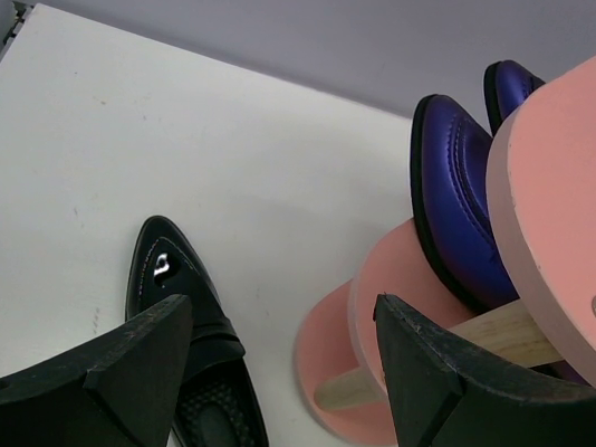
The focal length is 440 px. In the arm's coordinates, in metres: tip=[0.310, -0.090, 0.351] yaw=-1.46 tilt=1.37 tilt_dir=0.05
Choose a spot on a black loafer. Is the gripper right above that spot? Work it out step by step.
Black loafer: at (219, 426)
Going straight down, the gripper lands at: (205, 412)
Error right in the image ≈ 0.014 m
Error up in the image ≈ -0.012 m
Image right, in the arm's axes = (cos(yaw), sin(yaw)) = (cos(-1.46), sin(-1.46)) = (0.111, -0.994)
Image up, in the arm's axes = (-sin(yaw), cos(yaw)) = (0.994, 0.111)
Move = error right × image right + error up × image up = 0.014 × (0.111, -0.994) + (-0.012) × (0.994, 0.111) = (-0.010, -0.015) m
New position = tip + move = (0.310, -0.090) + (-0.010, -0.015) = (0.300, -0.105) m
Length of the move = √((-0.010)² + (-0.015)²) = 0.018 m
Lined up (within 0.02 m)? 0.018 < 0.02, so yes
